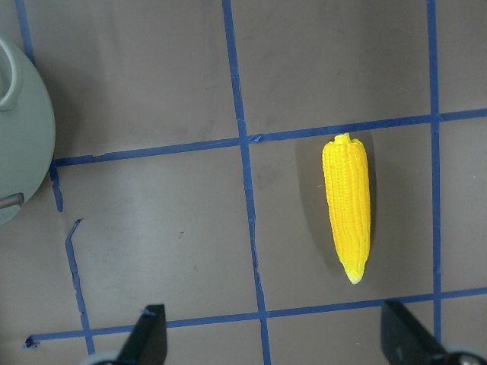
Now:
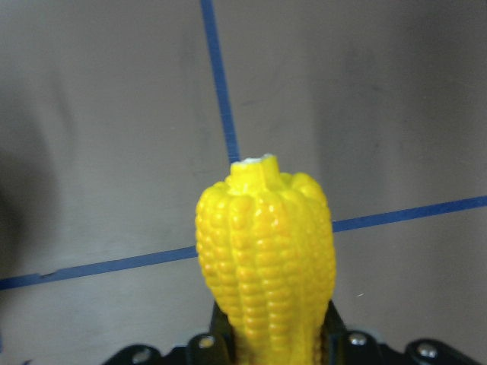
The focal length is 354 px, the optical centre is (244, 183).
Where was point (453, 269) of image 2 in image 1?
[392, 172]
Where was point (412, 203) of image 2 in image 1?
[363, 119]
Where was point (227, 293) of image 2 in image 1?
moved
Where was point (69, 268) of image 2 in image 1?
[114, 152]
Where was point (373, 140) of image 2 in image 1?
[336, 69]
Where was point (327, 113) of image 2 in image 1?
[303, 48]
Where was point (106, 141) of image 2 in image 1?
[145, 60]
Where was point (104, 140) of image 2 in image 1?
[144, 59]
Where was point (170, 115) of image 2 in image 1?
[190, 43]
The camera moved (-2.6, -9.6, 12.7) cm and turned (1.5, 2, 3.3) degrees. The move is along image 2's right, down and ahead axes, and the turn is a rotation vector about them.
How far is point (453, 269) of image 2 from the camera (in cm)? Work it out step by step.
Match in image 1: (392, 172)
Lens distortion: small
Corrected for the turn = (392, 172) rotated by (-1.5, -2, -3.3) degrees = (377, 173)
Disparity in y = 173 - 269 = -96 px
Pixels from centre = 173 - 183 = -10 px
Depth = (focal length · move down - pixels from centre · move ahead) / disparity = (354 · (-9.6) - (-10) · 12.7) / (-96) = (-3398.4 - (-127)) / (-96) = -3271.4 / (-96) = 34.1 cm
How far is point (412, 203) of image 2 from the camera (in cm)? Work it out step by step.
Match in image 1: (363, 119)
Lens distortion: small
Corrected for the turn = (363, 119) rotated by (-1.5, -2, -3.3) degrees = (345, 123)
Disparity in y = 123 - 203 = -80 px
Pixels from centre = 123 - 183 = -60 px
Depth = (focal length · move down - pixels from centre · move ahead) / disparity = (354 · (-9.6) - (-60) · 12.7) / (-80) = (-3398.4 - (-762)) / (-80) = -2636.4 / (-80) = 33.0 cm
